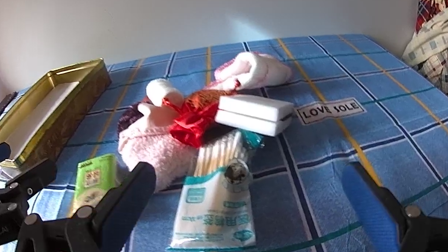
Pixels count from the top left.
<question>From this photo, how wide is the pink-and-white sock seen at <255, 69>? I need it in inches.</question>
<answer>roughly 1.8 inches</answer>
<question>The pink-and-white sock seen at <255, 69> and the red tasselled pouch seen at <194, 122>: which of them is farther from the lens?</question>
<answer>The more distant is the pink-and-white sock.</answer>
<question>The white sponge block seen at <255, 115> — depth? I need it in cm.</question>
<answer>About 19.4 centimeters.</answer>
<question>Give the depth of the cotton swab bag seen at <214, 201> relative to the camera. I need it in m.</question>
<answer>About 0.152 meters.</answer>
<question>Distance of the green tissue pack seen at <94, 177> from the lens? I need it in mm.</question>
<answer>Roughly 171 millimeters from the viewpoint.</answer>
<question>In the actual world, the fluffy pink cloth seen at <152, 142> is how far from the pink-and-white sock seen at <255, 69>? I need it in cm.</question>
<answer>Somewhere around 14.1 centimeters.</answer>
